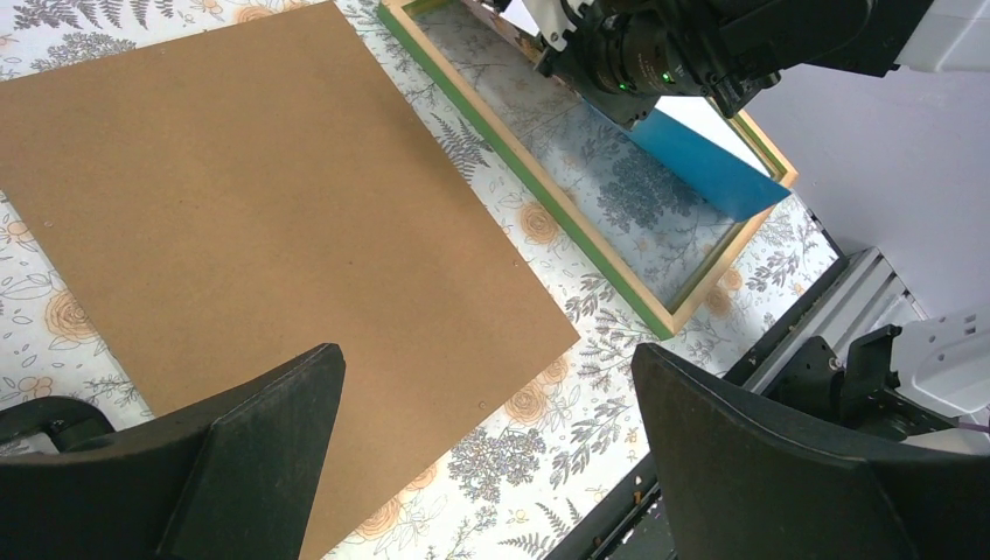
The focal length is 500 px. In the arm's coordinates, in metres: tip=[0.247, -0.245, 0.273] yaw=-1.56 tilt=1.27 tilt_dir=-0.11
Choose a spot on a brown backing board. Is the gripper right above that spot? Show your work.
Brown backing board: at (259, 221)
Going straight down, the gripper lands at: (366, 428)
Offset right in the image ≈ -0.098 m
Offset up in the image ≈ 0.153 m
Image right, in the arm's axes = (cos(yaw), sin(yaw)) = (cos(-1.56), sin(-1.56)) = (0.011, -1.000)
Image up, in the arm's axes = (-sin(yaw), cos(yaw)) = (1.000, 0.011)
Move = offset right · image right + offset up · image up = -0.098 · (0.011, -1.000) + 0.153 · (1.000, 0.011) = (0.152, 0.100) m
Target = tip + move = (0.247, -0.245) + (0.152, 0.100) = (0.399, -0.145) m
Distance to move = √(0.152² + 0.100²) = 0.182 m
Lined up (within 0.02 m)? 0.182 ≥ 0.02, so no
